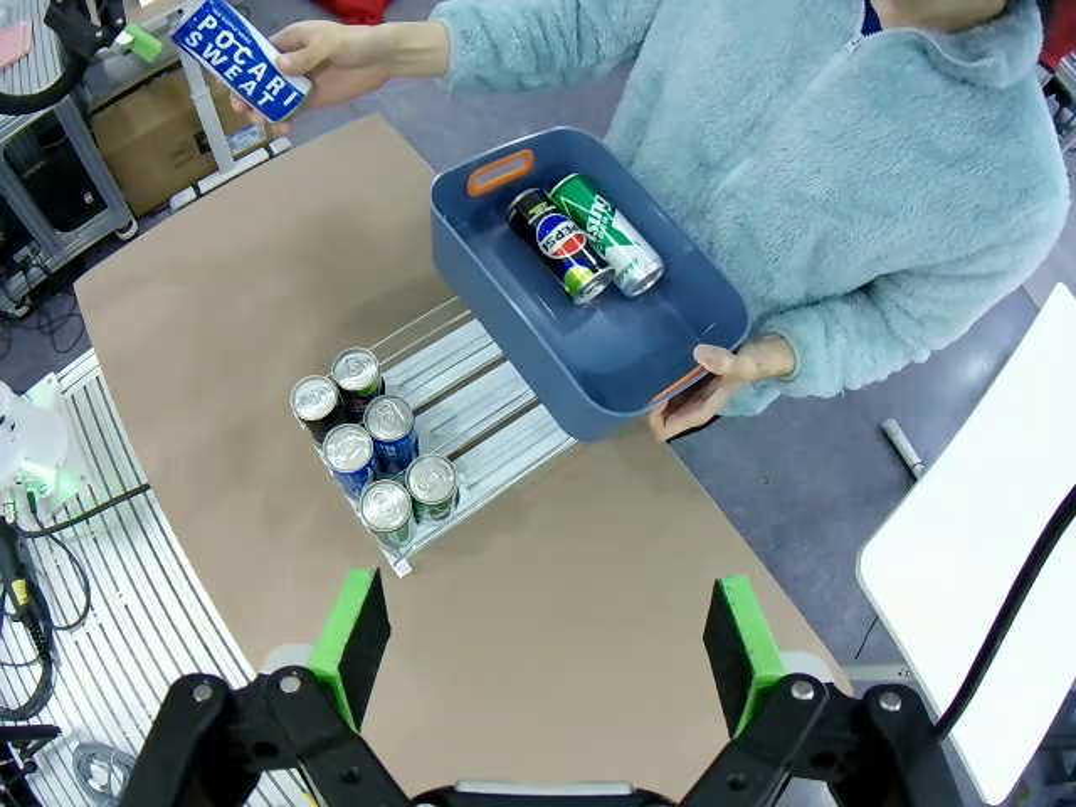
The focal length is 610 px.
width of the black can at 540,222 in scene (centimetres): 4.6
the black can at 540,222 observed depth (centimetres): 55.3
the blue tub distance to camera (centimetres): 56.6
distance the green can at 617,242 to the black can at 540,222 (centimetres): 7.6
